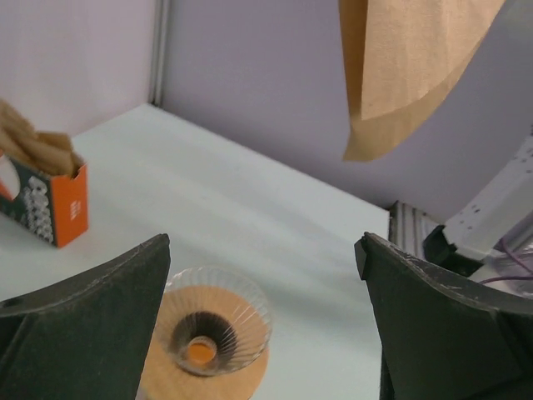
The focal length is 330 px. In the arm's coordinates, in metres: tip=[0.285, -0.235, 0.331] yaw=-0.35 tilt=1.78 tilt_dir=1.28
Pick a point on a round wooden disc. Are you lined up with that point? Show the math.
Round wooden disc: at (163, 381)
Spot straight below the gripper: below the picture
Error right in the picture ≈ -0.037 m
Error up in the picture ≈ 0.009 m
Picture right, in the arm's axes = (cos(yaw), sin(yaw)) = (cos(-0.35), sin(-0.35)) = (0.939, -0.343)
Picture up, in the arm's axes = (-sin(yaw), cos(yaw)) = (0.343, 0.939)
Move = error right × picture right + error up × picture up = -0.037 × (0.939, -0.343) + 0.009 × (0.343, 0.939) = (-0.032, 0.021) m
Target = tip + move = (0.285, -0.235) + (-0.032, 0.021) = (0.253, -0.214) m
Length of the move = √((-0.032)² + 0.021²) = 0.038 m
Lined up (within 0.02 m)? 0.038 ≥ 0.02, so no
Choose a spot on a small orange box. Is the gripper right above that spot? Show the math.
Small orange box: at (48, 204)
Spot straight below the gripper: below the picture
Error right in the picture ≈ -0.239 m
Error up in the picture ≈ 0.231 m
Picture right, in the arm's axes = (cos(yaw), sin(yaw)) = (cos(-0.35), sin(-0.35)) = (0.939, -0.343)
Picture up, in the arm's axes = (-sin(yaw), cos(yaw)) = (0.343, 0.939)
Move = error right × picture right + error up × picture up = -0.239 × (0.939, -0.343) + 0.231 × (0.343, 0.939) = (-0.145, 0.299) m
Target = tip + move = (0.285, -0.235) + (-0.145, 0.299) = (0.140, 0.064) m
Length of the move = √((-0.145)² + 0.299²) = 0.332 m
Lined up (within 0.02 m)? 0.332 ≥ 0.02, so no
